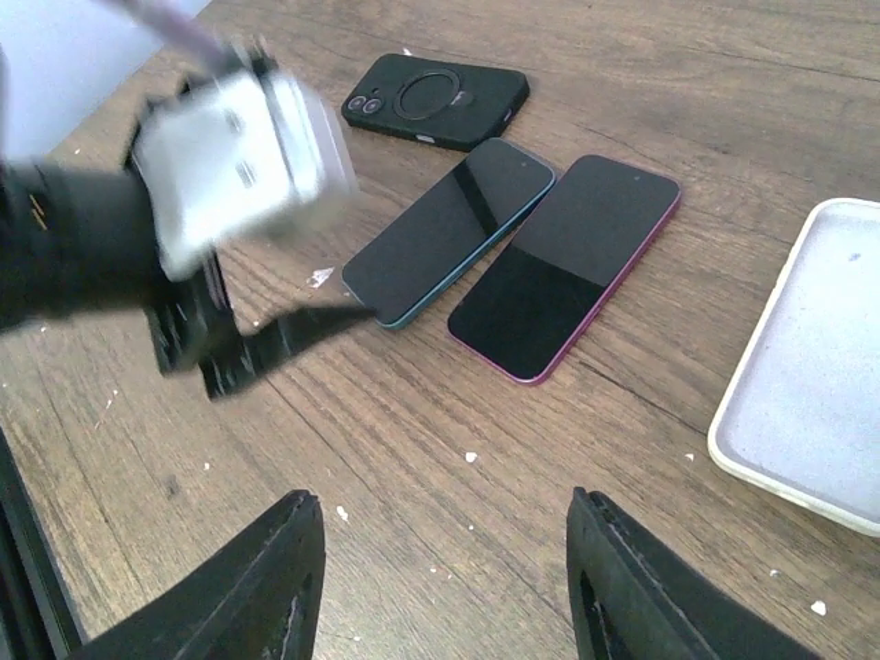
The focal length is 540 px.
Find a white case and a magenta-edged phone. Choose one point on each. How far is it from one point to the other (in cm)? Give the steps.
White case: pixel (795, 425), depth ≈ 23.2 cm
Magenta-edged phone: pixel (585, 237), depth ≈ 30.9 cm
Gap in the image plane ≈ 11.9 cm
Depth gap = 30.9 − 23.2 = 7.7 cm
Straight-line distance = √(gap in the image plane² + depth gap²) = √(11.9² + 7.7²) = 14.2 cm
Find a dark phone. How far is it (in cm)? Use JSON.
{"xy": [444, 103], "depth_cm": 40.6}
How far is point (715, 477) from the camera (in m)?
0.237
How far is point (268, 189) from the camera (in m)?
0.162
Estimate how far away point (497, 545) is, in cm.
25.6
